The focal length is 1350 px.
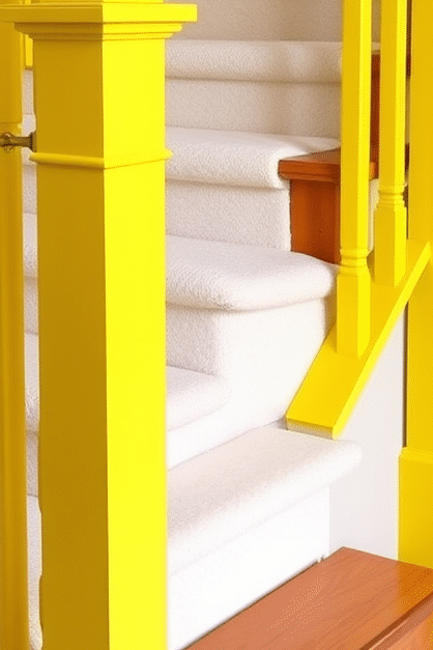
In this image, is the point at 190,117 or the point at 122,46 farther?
the point at 190,117

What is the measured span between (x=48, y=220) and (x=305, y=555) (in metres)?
1.01

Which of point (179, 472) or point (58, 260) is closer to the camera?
point (58, 260)

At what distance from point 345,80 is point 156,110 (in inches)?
31.5

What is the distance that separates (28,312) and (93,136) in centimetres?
100

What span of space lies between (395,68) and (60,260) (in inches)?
38.1

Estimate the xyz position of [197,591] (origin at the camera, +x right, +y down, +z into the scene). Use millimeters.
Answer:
(-28, 382, 2027)

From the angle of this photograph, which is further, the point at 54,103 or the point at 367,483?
the point at 367,483

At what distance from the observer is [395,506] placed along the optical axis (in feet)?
8.27

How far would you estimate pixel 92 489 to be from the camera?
4.89ft

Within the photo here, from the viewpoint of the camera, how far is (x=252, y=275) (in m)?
2.16

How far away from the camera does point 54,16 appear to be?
1380 millimetres

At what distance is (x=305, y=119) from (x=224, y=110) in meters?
0.19

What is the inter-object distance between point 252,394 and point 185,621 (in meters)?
0.40

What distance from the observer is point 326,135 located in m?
2.56

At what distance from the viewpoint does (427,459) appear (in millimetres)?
2487

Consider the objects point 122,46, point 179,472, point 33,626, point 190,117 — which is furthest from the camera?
point 190,117

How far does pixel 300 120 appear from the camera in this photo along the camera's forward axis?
259cm

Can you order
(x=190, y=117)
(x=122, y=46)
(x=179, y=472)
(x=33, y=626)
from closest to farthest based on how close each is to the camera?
(x=122, y=46) < (x=33, y=626) < (x=179, y=472) < (x=190, y=117)

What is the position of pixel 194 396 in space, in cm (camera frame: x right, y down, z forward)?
(-3, 11, 208)

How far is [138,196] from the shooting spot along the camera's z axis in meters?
1.46

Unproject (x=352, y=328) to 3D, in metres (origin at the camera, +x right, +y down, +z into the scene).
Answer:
(0.23, 0.00, 2.30)

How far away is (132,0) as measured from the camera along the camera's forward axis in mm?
1376
